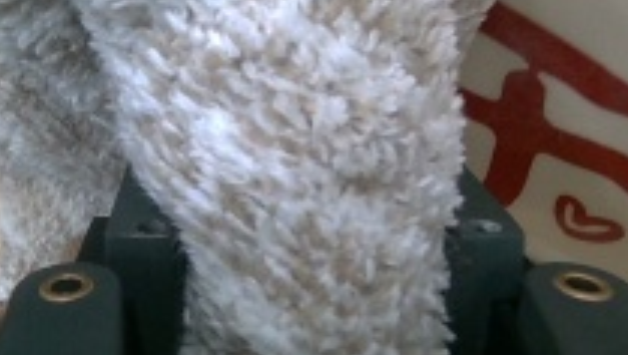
Prompt: Guess how far the cloth located at (271, 88) is from the lens.
[a] 5.1 centimetres
[b] 7.2 centimetres
[c] 10.3 centimetres
[d] 14.6 centimetres
Response: [b]

Prompt: Where along the depth axis is pixel (193, 175), counting from the camera?
[a] 7.5 centimetres
[b] 5.3 centimetres
Response: [a]

Prompt: What is the direct line distance between pixel (193, 175) and the cloth located at (271, 88)?
[a] 2.6 centimetres
[b] 1.4 centimetres
[c] 5.1 centimetres
Response: [b]

Prompt: In three-dimensional space, how far apart are pixel (566, 311) and pixel (377, 224)?
[a] 3.8 centimetres
[b] 2.1 centimetres
Response: [b]

Prompt: What's the range from the camera to pixel (46, 124)?
[a] 20.0 centimetres
[b] 5.5 centimetres
[c] 10.5 centimetres
Response: [c]

Prompt: Where along the depth axis is pixel (566, 311), counting from the camera?
[a] 7.3 centimetres
[b] 13.5 centimetres
[c] 25.0 centimetres
Response: [a]

